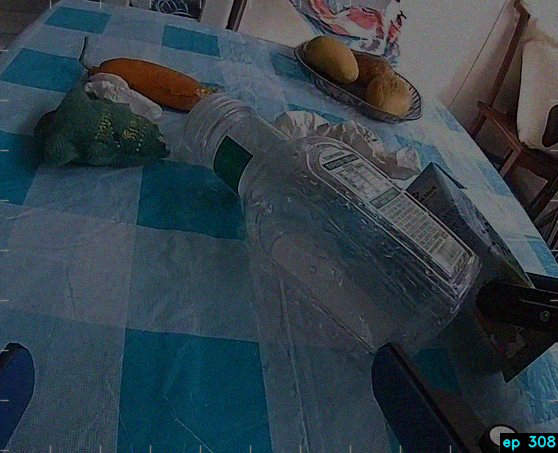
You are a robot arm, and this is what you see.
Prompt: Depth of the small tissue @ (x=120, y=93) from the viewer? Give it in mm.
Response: About 229 mm.

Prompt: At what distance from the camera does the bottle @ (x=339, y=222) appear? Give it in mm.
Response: About 169 mm from the camera.

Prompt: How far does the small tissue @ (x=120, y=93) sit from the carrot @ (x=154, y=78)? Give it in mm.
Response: Approximately 38 mm.

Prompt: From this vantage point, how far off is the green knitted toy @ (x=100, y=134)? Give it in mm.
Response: Depth: 192 mm.

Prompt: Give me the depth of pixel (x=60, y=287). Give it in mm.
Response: I'd say 148 mm.

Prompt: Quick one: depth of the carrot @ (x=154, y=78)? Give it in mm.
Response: About 260 mm.

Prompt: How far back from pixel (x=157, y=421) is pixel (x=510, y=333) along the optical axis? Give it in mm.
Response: Looks like 59 mm.

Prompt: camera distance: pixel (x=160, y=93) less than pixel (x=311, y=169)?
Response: no

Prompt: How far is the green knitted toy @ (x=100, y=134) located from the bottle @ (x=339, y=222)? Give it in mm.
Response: ~122 mm

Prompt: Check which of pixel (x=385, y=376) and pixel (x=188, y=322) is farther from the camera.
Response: Pixel (x=188, y=322) is deeper.

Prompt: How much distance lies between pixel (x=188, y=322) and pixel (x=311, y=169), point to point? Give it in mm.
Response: 80 mm or so.

